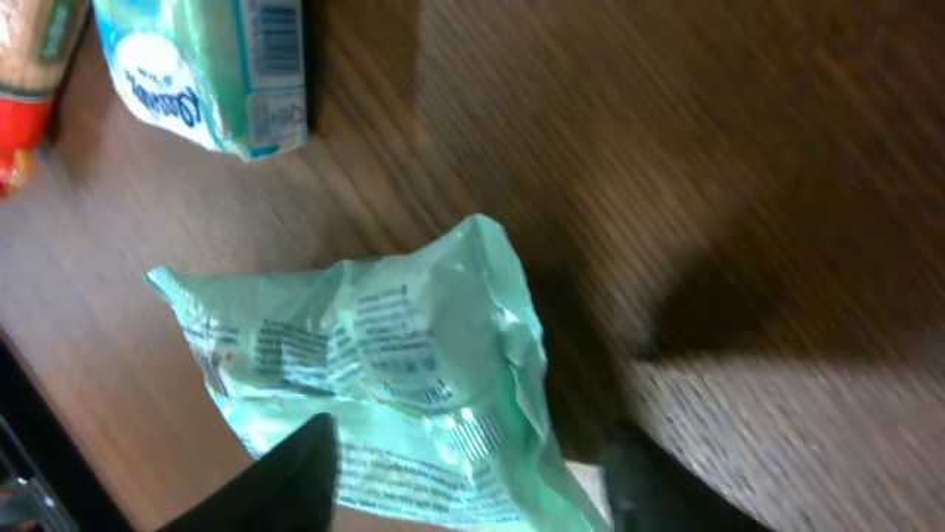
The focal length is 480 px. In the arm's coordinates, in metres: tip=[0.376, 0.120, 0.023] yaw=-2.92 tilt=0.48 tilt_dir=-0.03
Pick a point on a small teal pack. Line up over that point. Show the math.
Small teal pack: pixel (208, 74)
Going straight down, the gripper lands at: (467, 440)
Offset right in the picture ≈ -0.069 m
Offset up in the picture ≈ 0.071 m
Picture right, in the arm's axes = (cos(yaw), sin(yaw)) = (cos(-2.92), sin(-2.92)) = (-0.976, -0.220)
Picture up, in the arm's axes = (-sin(yaw), cos(yaw)) = (0.220, -0.976)
Move = offset right × picture right + offset up × picture up = -0.069 × (-0.976, -0.220) + 0.071 × (0.220, -0.976) = (0.083, -0.054) m
Goal = tip + move = (0.376, 0.120) + (0.083, -0.054) = (0.459, 0.066) m
Length of the move = √(0.083² + (-0.054)²) = 0.099 m
Lined up before the move (within 0.02 m)? 0.099 ≥ 0.02, so no
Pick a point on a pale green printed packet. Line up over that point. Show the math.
Pale green printed packet: pixel (386, 371)
Going straight down, the gripper lands at: (467, 440)
Offset right in the picture ≈ -0.014 m
Offset up in the picture ≈ 0.016 m
Picture right, in the arm's axes = (cos(yaw), sin(yaw)) = (cos(-2.92), sin(-2.92)) = (-0.976, -0.220)
Picture up, in the arm's axes = (-sin(yaw), cos(yaw)) = (0.220, -0.976)
Move = offset right × picture right + offset up × picture up = -0.014 × (-0.976, -0.220) + 0.016 × (0.220, -0.976) = (0.017, -0.013) m
Goal = tip + move = (0.376, 0.120) + (0.017, -0.013) = (0.393, 0.107) m
Length of the move = √(0.017² + (-0.013)²) = 0.021 m
Lined up before the move (within 0.02 m)? 0.021 ≥ 0.02, so no
